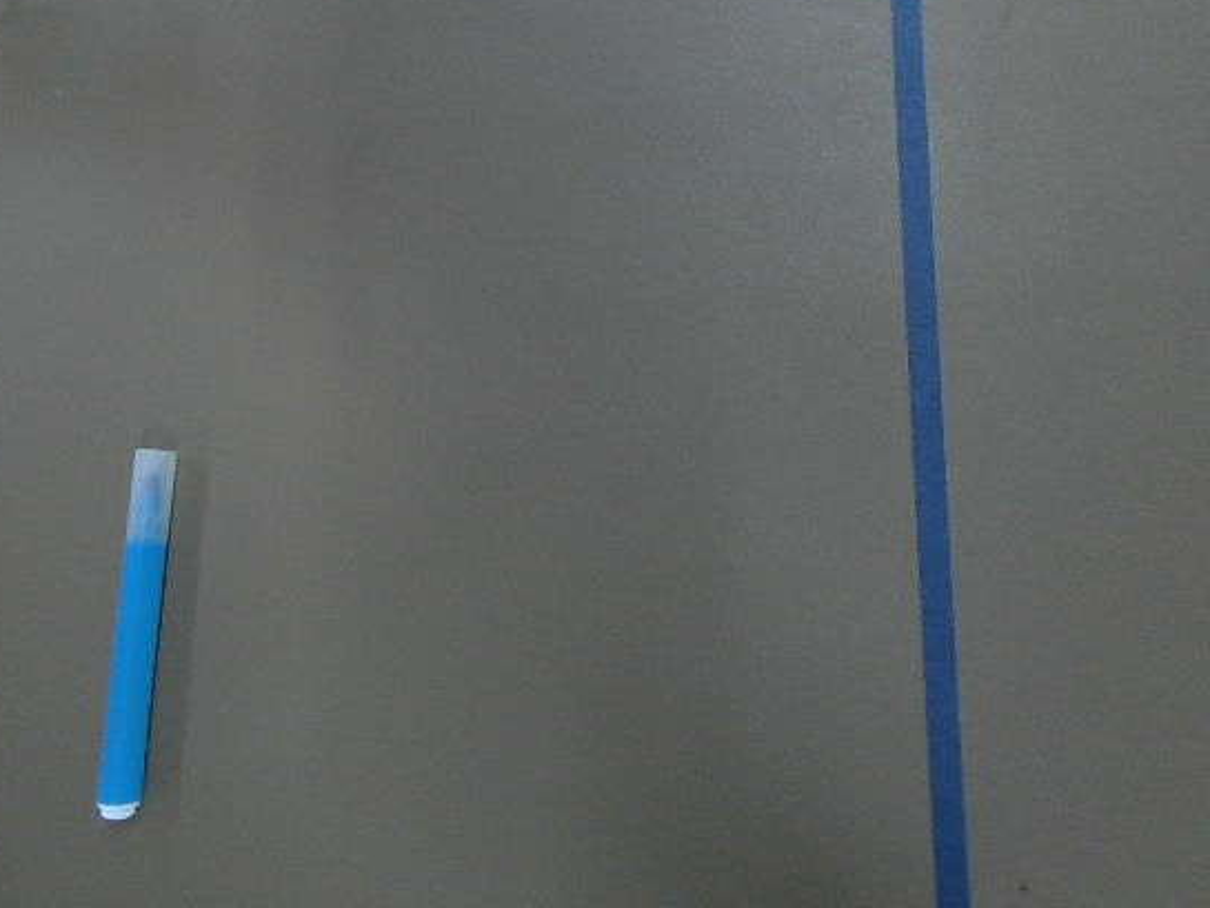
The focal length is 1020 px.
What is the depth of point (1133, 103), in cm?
34.5
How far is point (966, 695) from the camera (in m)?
0.327
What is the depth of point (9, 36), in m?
0.438
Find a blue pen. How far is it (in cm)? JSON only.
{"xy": [152, 487], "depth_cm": 38.4}
